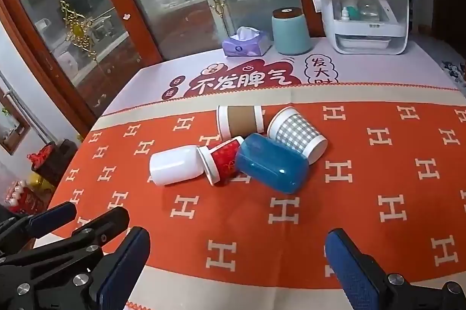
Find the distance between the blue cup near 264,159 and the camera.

35.6 centimeters

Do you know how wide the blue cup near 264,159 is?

6.8 centimeters

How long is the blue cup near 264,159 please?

11.5 centimeters

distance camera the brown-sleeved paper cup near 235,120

43.1 centimeters

